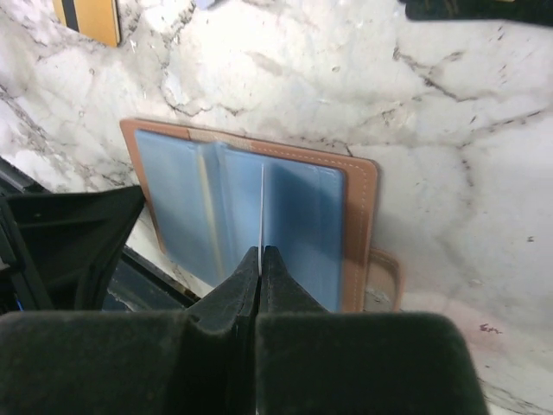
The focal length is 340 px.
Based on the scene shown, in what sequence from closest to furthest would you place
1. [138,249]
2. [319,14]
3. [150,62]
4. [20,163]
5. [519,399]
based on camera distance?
[319,14], [519,399], [150,62], [138,249], [20,163]

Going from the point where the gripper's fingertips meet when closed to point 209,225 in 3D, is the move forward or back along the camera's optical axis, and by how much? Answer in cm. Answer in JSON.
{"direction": "forward", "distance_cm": 4.9}

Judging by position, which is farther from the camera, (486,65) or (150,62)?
(150,62)

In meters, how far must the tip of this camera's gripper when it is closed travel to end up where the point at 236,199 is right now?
0.040

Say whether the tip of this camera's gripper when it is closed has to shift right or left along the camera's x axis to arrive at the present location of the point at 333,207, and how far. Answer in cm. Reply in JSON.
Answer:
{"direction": "right", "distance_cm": 3.0}

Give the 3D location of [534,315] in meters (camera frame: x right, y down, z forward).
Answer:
(0.093, 0.038, 0.122)

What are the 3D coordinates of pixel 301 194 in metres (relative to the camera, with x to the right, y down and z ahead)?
(0.010, -0.006, 0.153)

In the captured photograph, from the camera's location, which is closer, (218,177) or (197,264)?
(218,177)

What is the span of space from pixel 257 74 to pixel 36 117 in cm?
25.2

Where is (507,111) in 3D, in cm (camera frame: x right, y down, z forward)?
(6.8, -2.9, 10.0)

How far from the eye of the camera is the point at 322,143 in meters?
0.141

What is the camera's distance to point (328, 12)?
116 millimetres

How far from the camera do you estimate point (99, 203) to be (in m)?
0.217

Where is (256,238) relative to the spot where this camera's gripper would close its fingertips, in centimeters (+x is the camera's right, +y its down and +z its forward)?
(-0.6, -0.5, 2.9)

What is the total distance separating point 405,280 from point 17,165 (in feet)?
1.405

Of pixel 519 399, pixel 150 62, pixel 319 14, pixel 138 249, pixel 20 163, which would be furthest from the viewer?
pixel 20 163

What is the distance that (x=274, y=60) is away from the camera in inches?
5.37

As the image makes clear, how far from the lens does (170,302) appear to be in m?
0.306

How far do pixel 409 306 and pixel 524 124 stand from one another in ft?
0.287

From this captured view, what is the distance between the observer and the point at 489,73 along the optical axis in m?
0.098

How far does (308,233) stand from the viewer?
0.160m

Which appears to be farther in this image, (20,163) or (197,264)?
(20,163)

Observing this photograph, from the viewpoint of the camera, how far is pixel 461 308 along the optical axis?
137mm

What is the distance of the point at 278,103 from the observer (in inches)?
5.68

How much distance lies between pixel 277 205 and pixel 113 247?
0.360 ft

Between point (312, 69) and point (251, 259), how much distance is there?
0.247ft

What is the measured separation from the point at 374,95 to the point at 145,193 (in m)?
0.170
